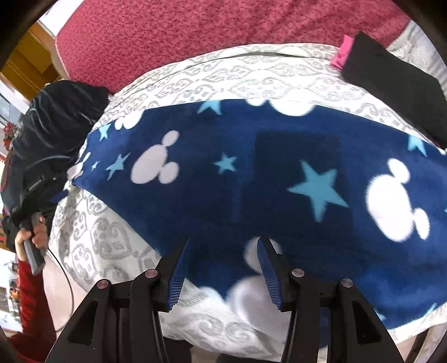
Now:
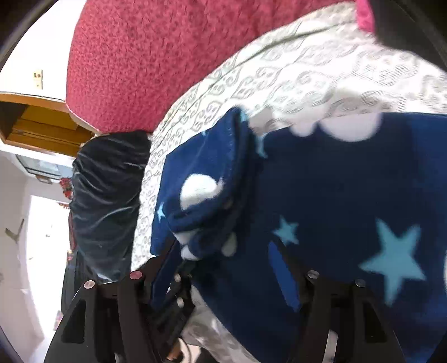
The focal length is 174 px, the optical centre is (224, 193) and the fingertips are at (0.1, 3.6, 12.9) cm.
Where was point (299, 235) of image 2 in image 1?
[237, 165]
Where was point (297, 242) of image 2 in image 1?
[235, 170]
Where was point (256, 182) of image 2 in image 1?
[207, 129]
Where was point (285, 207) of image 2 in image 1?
[228, 146]
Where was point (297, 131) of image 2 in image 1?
[251, 102]
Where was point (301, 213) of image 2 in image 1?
[241, 151]
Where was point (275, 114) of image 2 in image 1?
[234, 97]
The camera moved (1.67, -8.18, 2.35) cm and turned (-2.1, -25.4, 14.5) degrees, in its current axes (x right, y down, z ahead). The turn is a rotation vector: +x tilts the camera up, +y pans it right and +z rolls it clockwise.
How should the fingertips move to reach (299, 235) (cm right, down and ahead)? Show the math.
In image 1: (237, 165)
Lens distortion: small
With the camera's turn undone = (237, 165) rotated by (2.1, 25.4, -14.5) degrees = (312, 141)
Shift in y = 141 − 235 = -94 px
Pixels from centre = 141 − 193 = -52 px
Depth = (focal length × move down − pixels from centre × move ahead) ÷ shift = (174 × (-8.18) − (-52) × 2.35) ÷ (-94) = (-1423.32 − (-122.2)) ÷ (-94) = -1301.12 ÷ (-94) = 13.8 cm
Right of the camera ≈ 6.5 cm
Down from the camera ≈ 3.6 cm
Offset = (right, down, depth) − fingertips = (6.5, 3.6, 13.8) − (0.1, 3.6, 12.9) = (6.4, 0.0, 0.9) cm
Between the fingers? no
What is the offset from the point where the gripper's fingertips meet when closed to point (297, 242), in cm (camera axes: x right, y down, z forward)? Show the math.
In image 1: (235, 170)
Lens distortion: small
With the camera's turn undone = (235, 170) rotated by (2.1, 25.4, -14.5) degrees = (311, 147)
Shift in y = 147 − 242 = -95 px
Pixels from centre = 147 − 193 = -46 px
Depth = (focal length × move down − pixels from centre × move ahead) ÷ shift = (174 × (-8.18) − (-46) × 2.35) ÷ (-95) = (-1423.32 − (-108.1)) ÷ (-95) = -1315.22 ÷ (-95) = 13.8 cm
Right of the camera ≈ 6.4 cm
Down from the camera ≈ 4.2 cm
Offset = (right, down, depth) − fingertips = (6.4, 4.2, 13.8) − (0.1, 3.6, 12.9) = (6.3, 0.6, 0.9) cm
Between the fingers? no
